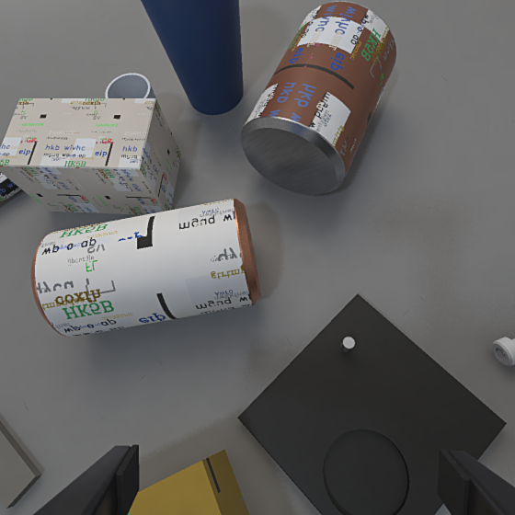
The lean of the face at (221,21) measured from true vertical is 5 deg.
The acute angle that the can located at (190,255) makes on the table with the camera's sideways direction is 9 deg.
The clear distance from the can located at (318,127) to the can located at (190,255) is 38 millimetres.
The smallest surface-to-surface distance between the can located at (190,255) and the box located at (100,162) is 20 millimetres.
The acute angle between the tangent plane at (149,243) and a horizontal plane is 2 deg.
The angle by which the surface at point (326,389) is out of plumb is 90 deg.
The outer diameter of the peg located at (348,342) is 7 millimetres.
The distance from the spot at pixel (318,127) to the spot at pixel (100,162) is 133 millimetres.
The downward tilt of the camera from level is 68 deg.
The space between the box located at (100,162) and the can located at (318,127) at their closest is 55 millimetres.
